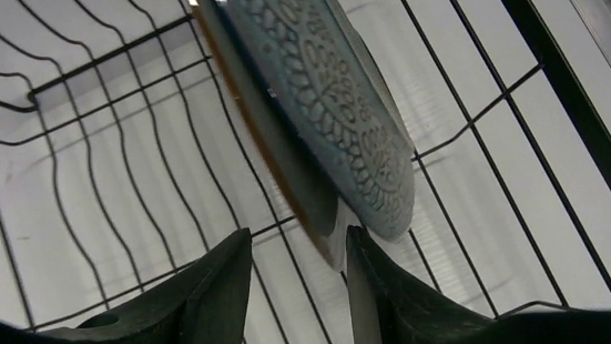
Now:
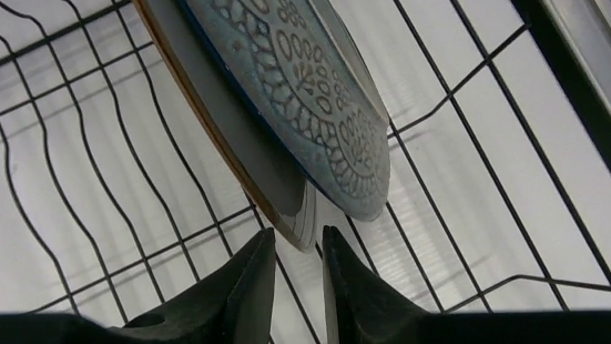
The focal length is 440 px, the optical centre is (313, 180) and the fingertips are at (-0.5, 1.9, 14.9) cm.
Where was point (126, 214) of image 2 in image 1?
[160, 227]
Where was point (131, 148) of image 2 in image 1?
[166, 165]
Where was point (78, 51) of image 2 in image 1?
[121, 74]
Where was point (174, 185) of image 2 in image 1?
[205, 201]
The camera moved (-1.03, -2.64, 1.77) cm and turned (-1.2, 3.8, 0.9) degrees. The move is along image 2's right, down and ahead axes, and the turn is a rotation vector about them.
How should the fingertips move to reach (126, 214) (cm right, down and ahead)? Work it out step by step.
Match in image 1: (160, 227)
Lens distortion: small
With the camera's turn undone = (160, 227) rotated by (1.2, -3.8, -0.9) degrees = (128, 221)
Disparity in y = 221 − 214 = 7 px, too small to triangulate
Depth ≈ 30.4 cm
Right of the camera = (x − centre x) × depth ÷ focal length = (126 − 313) × 30.4 ÷ 440 = -12.9 cm
Down from the camera = (y − centre y) × depth ÷ focal length = (214 − 180) × 30.4 ÷ 440 = 2.3 cm
Offset = (right, down, depth) − fingertips = (-12.9, 2.3, 30.4) − (-0.5, 1.9, 14.9) = (-12.4, 0.4, 15.5) cm
Between the fingers? no
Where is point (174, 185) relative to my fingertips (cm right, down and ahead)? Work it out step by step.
Match in image 1: (205, 201)
Lens distortion: small
With the camera's turn undone = (205, 201) rotated by (1.2, -3.8, -0.9) degrees = (174, 194)
Disparity in y = 194 − 185 = 9 px, too small to triangulate
Depth ≈ 30.6 cm
Right of the camera = (x − centre x) × depth ÷ focal length = (174 − 313) × 30.6 ÷ 440 = -9.7 cm
Down from the camera = (y − centre y) × depth ÷ focal length = (185 − 180) × 30.6 ÷ 440 = 0.3 cm
Offset = (right, down, depth) − fingertips = (-9.7, 0.3, 30.6) − (-0.5, 1.9, 14.9) = (-9.2, -1.6, 15.7) cm
Between the fingers? no
